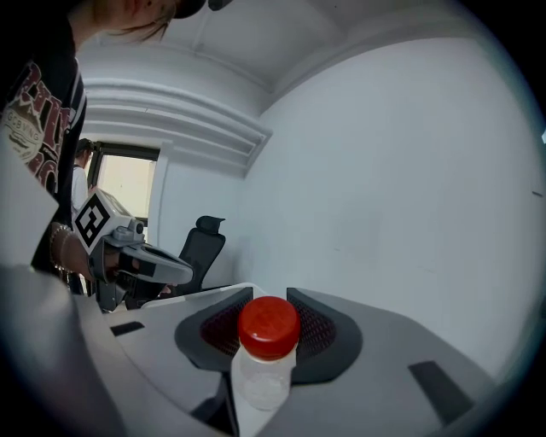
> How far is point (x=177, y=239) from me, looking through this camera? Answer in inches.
Approximately 47.3 inches.
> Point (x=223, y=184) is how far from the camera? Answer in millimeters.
Its depth is about 1432 millimeters.
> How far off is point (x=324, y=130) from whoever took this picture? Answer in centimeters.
The depth is 72.1 centimeters.
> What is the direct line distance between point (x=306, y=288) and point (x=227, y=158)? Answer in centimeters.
About 153.7 centimeters, straight-line.
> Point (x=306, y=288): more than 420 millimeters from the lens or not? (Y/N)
Y
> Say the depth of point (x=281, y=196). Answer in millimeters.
Close to 1017 millimeters.
